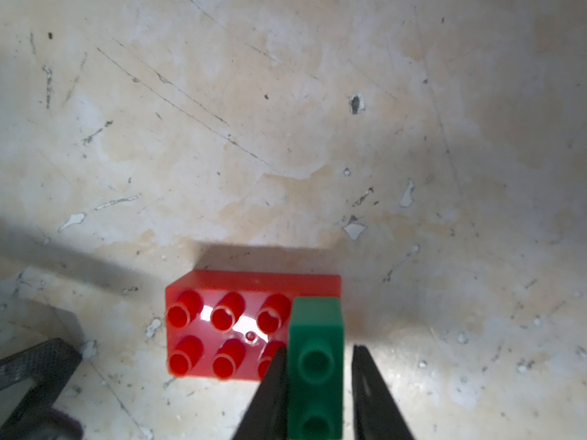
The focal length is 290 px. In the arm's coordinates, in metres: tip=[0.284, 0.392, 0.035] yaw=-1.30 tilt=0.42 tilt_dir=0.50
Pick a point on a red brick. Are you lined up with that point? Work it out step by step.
Red brick: at (228, 326)
Going straight down, the gripper lands at: (315, 362)
Offset right in the picture ≈ -0.029 m
Offset up in the picture ≈ 0.010 m
Picture right, in the arm's axes = (cos(yaw), sin(yaw)) = (cos(-1.30), sin(-1.30)) = (0.267, -0.964)
Picture up, in the arm's axes = (-sin(yaw), cos(yaw)) = (0.964, 0.267)
Move = offset right × picture right + offset up × picture up = -0.029 × (0.267, -0.964) + 0.010 × (0.964, 0.267) = (0.002, 0.031) m
Goal = tip + move = (0.284, 0.392) + (0.002, 0.031) = (0.286, 0.423) m
Distance to move = √(0.002² + 0.031²) = 0.031 m
Lined up (within 0.02 m)? 0.031 ≥ 0.02, so no
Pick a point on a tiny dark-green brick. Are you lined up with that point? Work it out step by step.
Tiny dark-green brick: at (316, 349)
Going straight down, the gripper lands at: (315, 362)
Offset right in the picture ≈ 0.003 m
Offset up in the picture ≈ 0.017 m
Picture right, in the arm's axes = (cos(yaw), sin(yaw)) = (cos(-1.30), sin(-1.30)) = (0.267, -0.964)
Picture up, in the arm's axes = (-sin(yaw), cos(yaw)) = (0.964, 0.267)
Move = offset right × picture right + offset up × picture up = 0.003 × (0.267, -0.964) + 0.017 × (0.964, 0.267) = (0.017, 0.002) m
Goal = tip + move = (0.284, 0.392) + (0.017, 0.002) = (0.301, 0.394) m
Distance to move = √(0.017² + 0.002²) = 0.017 m
Lined up (within 0.02 m)? 0.017 < 0.02, so yes
